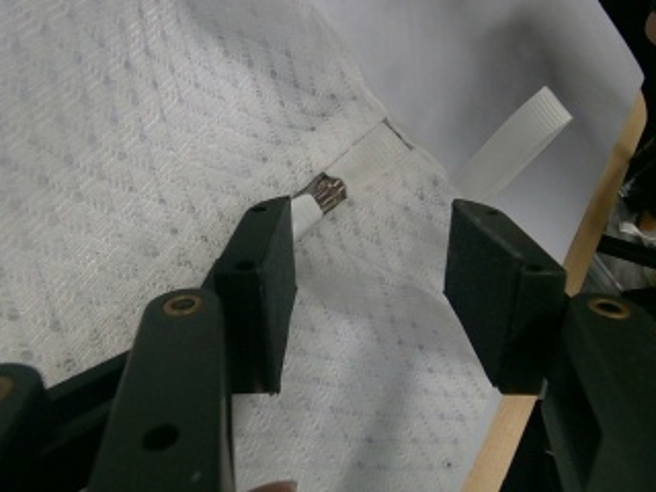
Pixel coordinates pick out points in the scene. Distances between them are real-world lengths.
| the spot at pixel (591, 199) ↔ the spot at pixel (80, 162) distance | 219 millimeters |
| nearest to cam (the spot at pixel (48, 349)|the spot at pixel (152, 392)) | the spot at pixel (152, 392) |
| measured depth of the spot at pixel (398, 267) | 129 millimeters |
| depth order the spot at pixel (591, 199) vs the spot at pixel (244, 269) - farther | the spot at pixel (591, 199) |
| camera-to-spot at pixel (80, 162) distance | 98 millimeters |
